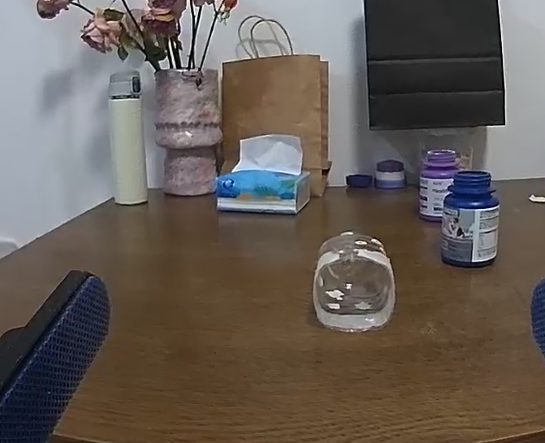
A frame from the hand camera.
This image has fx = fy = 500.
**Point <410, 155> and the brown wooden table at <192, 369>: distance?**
approximately 76.7 cm

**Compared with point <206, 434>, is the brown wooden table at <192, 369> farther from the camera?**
yes

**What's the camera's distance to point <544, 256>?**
approximately 51.7 cm

